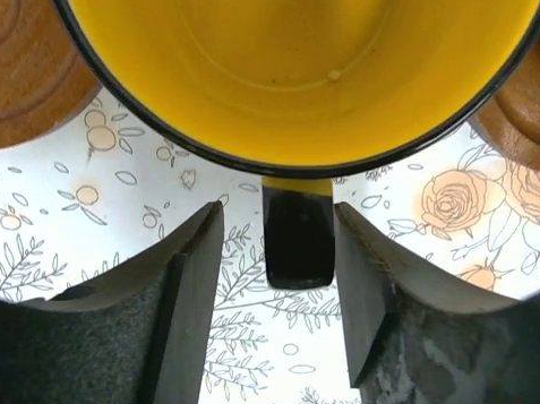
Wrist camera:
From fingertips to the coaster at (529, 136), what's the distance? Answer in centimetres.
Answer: 9.9 centimetres
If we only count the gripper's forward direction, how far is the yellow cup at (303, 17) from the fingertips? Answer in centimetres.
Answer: 5.5 centimetres
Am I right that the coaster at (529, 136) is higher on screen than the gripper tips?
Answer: yes
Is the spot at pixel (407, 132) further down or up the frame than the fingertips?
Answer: up
